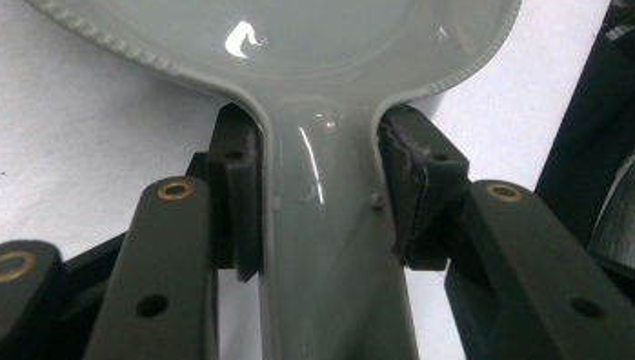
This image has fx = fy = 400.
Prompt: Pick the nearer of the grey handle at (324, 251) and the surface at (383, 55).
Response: The grey handle at (324, 251) is nearer.

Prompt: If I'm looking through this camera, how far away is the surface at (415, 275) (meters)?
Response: Somewhere near 0.143 meters.

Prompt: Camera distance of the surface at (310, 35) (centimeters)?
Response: Close to 12.6 centimeters.

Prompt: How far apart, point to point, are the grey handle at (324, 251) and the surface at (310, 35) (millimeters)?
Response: That's roughly 74 millimeters.

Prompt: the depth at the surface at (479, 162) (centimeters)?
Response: Its depth is about 16.1 centimeters.

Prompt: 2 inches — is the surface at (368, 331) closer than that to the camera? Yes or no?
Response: No

